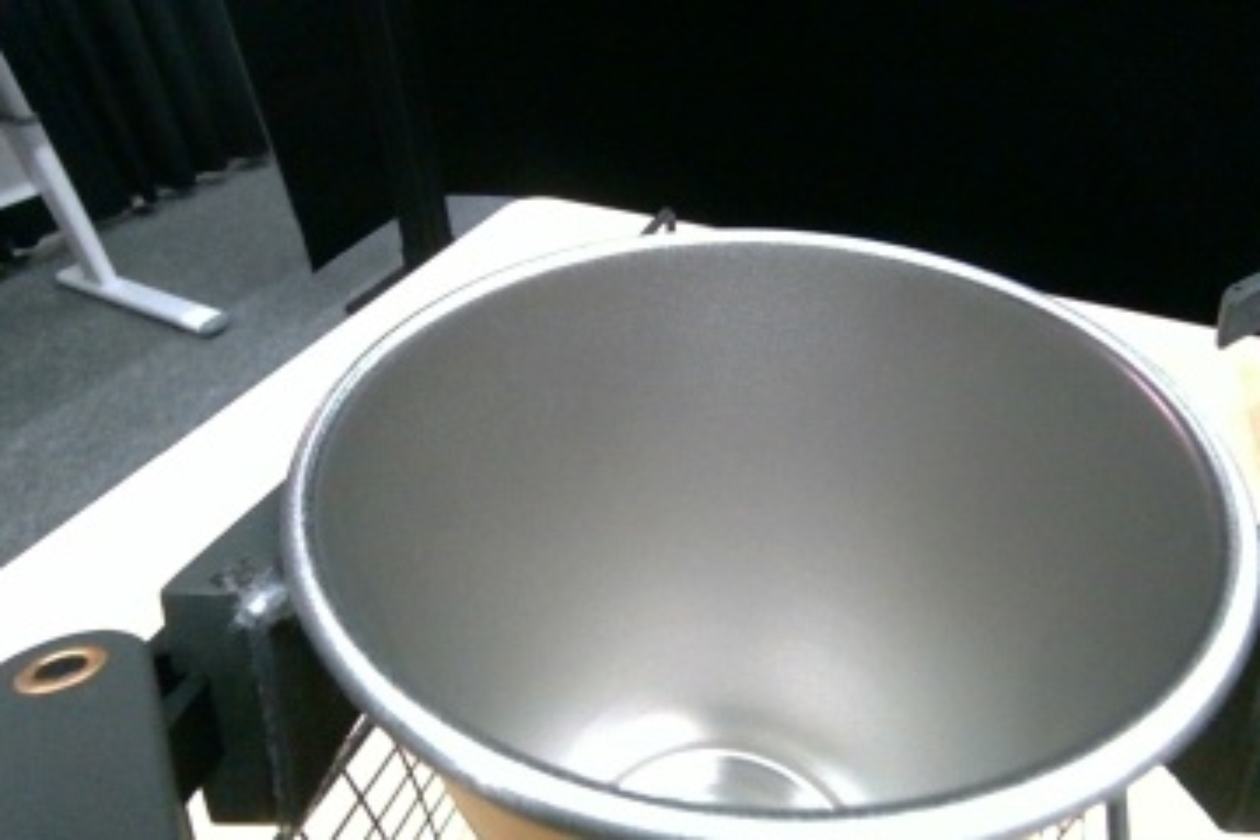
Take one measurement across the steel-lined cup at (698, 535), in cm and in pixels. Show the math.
Actual span ≈ 7.4 cm
Edges: (281, 535), (1254, 535)
Span in pixels = 1254 − 281 = 973 px
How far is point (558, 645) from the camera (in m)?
0.106
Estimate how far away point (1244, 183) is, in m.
0.609
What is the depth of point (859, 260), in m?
0.092
